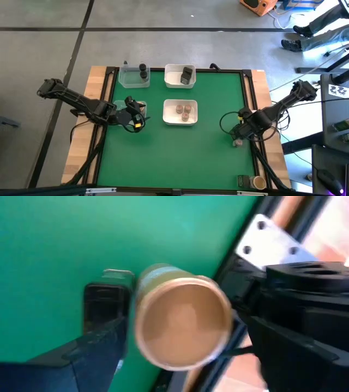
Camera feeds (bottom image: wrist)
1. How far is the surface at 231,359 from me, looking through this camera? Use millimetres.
approx. 253 mm
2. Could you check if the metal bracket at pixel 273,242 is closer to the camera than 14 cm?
no
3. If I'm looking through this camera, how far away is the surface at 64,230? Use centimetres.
approx. 18.0 cm
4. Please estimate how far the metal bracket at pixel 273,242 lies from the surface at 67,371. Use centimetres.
approx. 23.6 cm
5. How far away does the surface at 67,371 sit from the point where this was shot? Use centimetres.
approx. 5.3 cm
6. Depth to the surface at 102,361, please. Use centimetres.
approx. 7.3 cm
